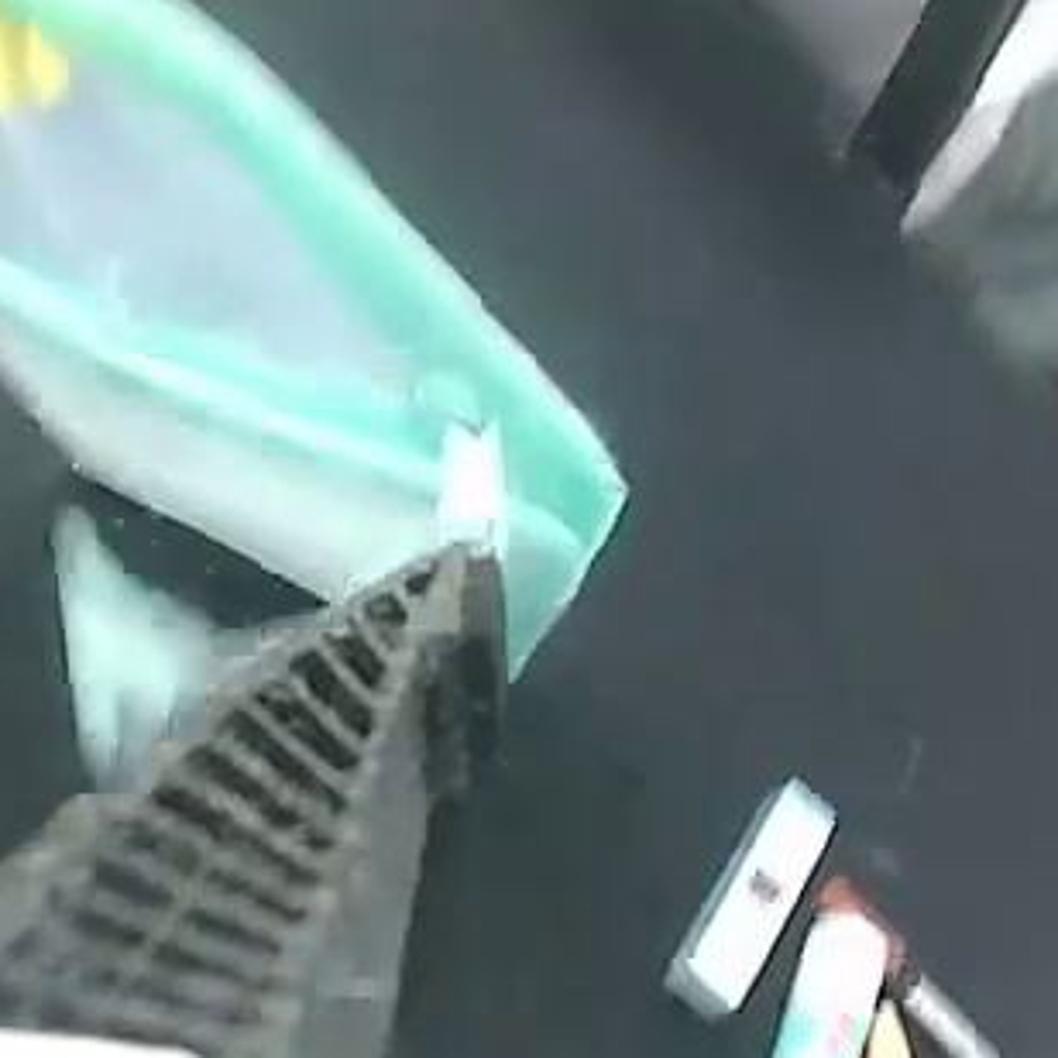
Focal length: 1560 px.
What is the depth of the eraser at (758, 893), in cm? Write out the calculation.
Actual size ~ 6.6 cm
Edges: (691, 1009), (817, 793)
Apparent size = sqrt((817 - 691)**2 + (1009 - 793)**2) = 250 px
Distance from the camera = focal length * actual size / apparent size = 1560 * 6.6 / 250 = 41.2 cm
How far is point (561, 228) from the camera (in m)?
0.500
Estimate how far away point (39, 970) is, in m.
0.082
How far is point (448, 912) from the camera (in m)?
0.363
